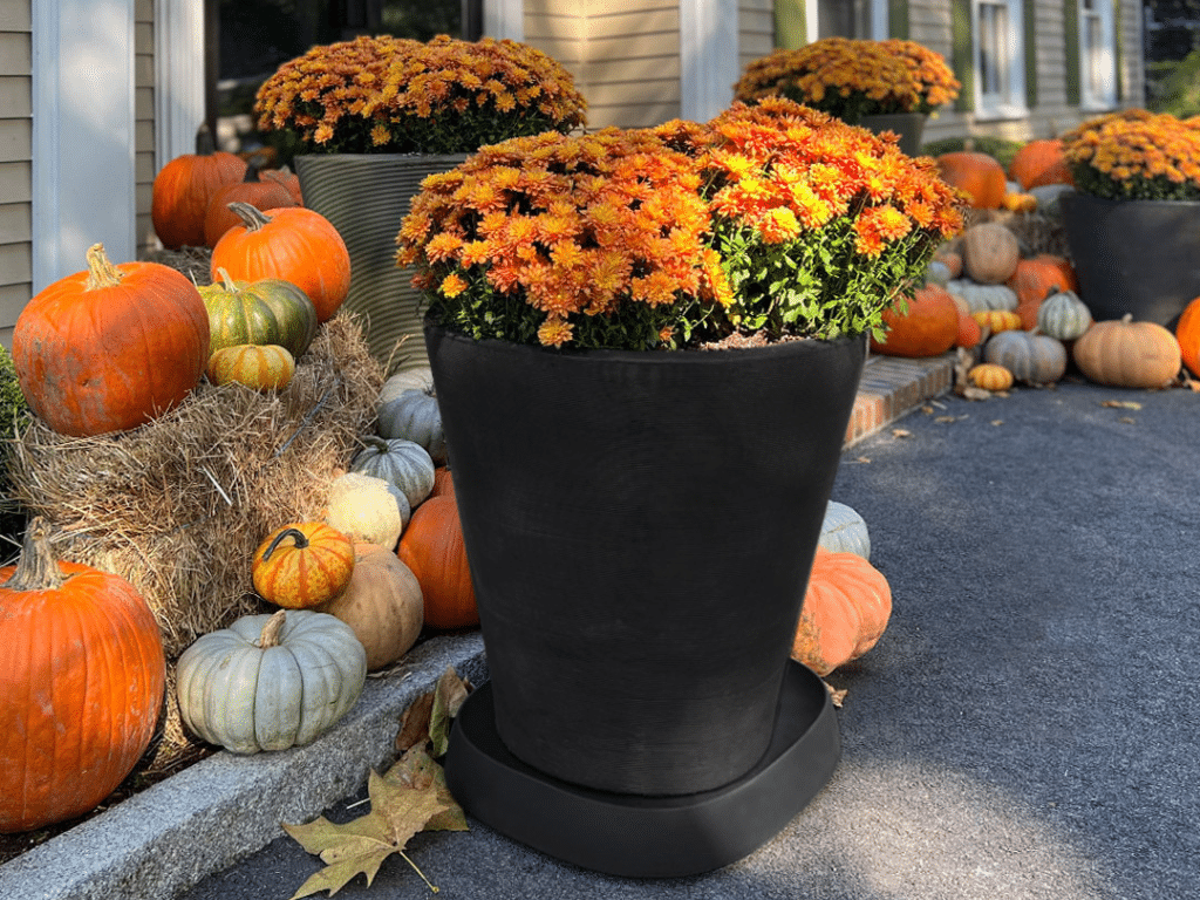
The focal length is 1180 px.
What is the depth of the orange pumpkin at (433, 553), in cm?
279.5
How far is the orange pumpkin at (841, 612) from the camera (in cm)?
269.7
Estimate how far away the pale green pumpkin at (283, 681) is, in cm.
219.1
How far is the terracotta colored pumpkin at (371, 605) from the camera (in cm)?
256.4
